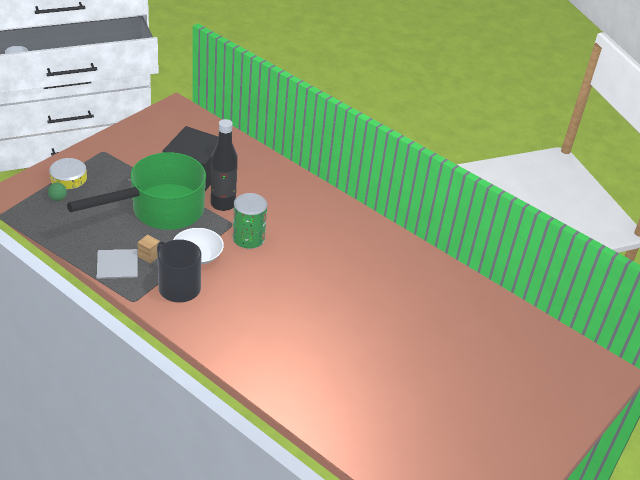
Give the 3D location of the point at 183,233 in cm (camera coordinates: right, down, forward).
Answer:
(-30.6, -1.5, 219.6)

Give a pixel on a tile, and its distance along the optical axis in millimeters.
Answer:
(117, 264), 2139 millimeters

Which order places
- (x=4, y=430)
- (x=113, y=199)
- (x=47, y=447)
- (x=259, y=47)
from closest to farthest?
(x=47, y=447), (x=4, y=430), (x=113, y=199), (x=259, y=47)

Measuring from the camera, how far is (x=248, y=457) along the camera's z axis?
4.194 ft

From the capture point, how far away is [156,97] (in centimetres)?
373.1

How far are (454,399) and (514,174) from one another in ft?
3.383

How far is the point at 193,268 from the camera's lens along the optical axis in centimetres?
202.8

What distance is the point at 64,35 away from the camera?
3.113 metres

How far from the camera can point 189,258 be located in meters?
2.105

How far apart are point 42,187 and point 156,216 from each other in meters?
0.311

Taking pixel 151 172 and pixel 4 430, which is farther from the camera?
pixel 151 172

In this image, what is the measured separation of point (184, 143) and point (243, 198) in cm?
26.8

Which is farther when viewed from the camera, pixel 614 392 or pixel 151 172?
pixel 151 172

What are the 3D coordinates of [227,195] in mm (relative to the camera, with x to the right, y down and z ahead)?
(-216, -104, 2284)

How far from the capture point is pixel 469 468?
1828 millimetres

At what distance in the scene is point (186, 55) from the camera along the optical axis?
3972 millimetres

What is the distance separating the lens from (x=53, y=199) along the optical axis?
2.266 meters

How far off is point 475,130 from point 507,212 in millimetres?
1624

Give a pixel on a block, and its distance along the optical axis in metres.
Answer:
(148, 249), 2.130 metres
